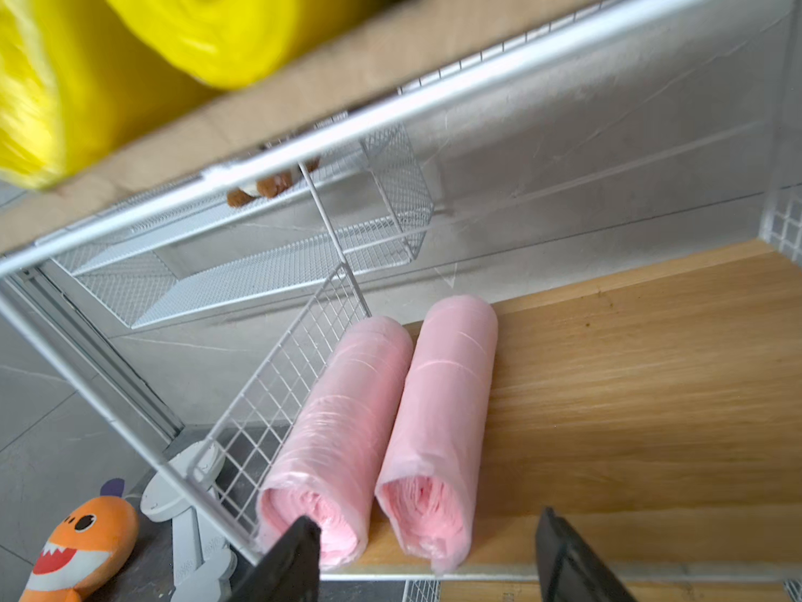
(1) In the camera image, is it false that the yellow roll @ [228, 41] isn't on the pink roll @ [437, 525]'s right?
A. yes
B. no
Solution: B. no
(2) Trimming the image upward from its lower edge, which of the yellow roll @ [228, 41] or the pink roll @ [437, 525] is the first to be trimmed off?
A. the pink roll
B. the yellow roll
Solution: A. the pink roll
(3) In a camera coordinate system whose z axis points into the scene, would the yellow roll @ [228, 41] sit at a lower z than the pink roll @ [437, 525]?
A. yes
B. no
Solution: A. yes
(4) Would denying that the pink roll @ [437, 525] is to the left of the yellow roll @ [228, 41] be a mistake?
A. yes
B. no
Solution: B. no
(5) Suppose we store range-from-camera for the yellow roll @ [228, 41] and the pink roll @ [437, 525]. Which gets the minimum of the two ranges, the yellow roll @ [228, 41] or the pink roll @ [437, 525]?
A. the yellow roll
B. the pink roll
Solution: A. the yellow roll
